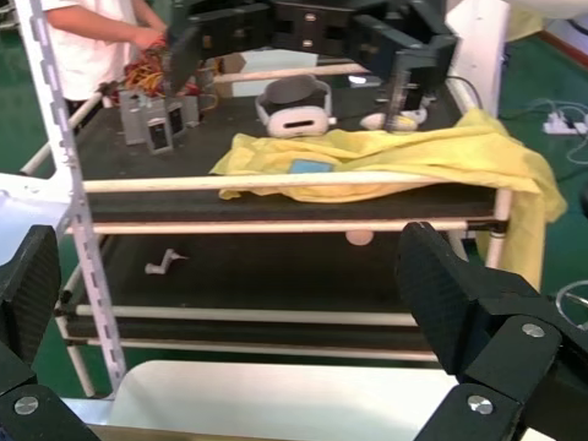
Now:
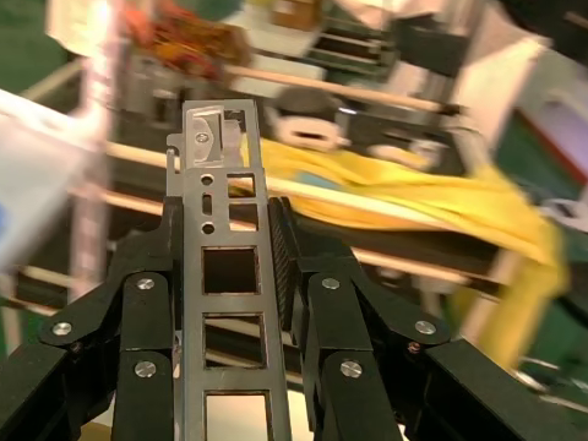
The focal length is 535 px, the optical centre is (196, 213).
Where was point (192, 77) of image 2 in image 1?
[180, 98]
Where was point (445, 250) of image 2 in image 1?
[443, 201]
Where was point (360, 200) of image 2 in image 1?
[349, 175]
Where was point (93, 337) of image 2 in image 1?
on the gripper
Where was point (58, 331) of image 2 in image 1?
on the gripper
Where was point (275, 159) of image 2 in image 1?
[268, 155]
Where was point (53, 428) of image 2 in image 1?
on the gripper
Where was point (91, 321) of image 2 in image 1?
on the gripper
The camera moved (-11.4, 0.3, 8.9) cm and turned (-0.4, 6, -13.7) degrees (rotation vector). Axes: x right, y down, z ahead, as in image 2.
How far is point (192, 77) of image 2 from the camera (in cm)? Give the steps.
Match in image 1: (180, 98)
Lens distortion: small
Corrected for the turn = (180, 98) rotated by (0.4, -6, 13.7) degrees = (153, 86)
Parallax in x = 153 - 192 = -39 px
Pixels from centre = 153 - 196 = -43 px
Depth = (focal length * move right - pixels from centre * move ahead) / parallax = (535 * (-11.4) - (-43) * 8.9) / (-39) = (-6099 - (-382.7)) / (-39) = -5716.3 / (-39) = 146.6 cm
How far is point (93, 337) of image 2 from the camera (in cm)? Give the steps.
Match in image 1: it moves with the camera, so can't triangulate
Depth by eye ≈ 10.7 cm
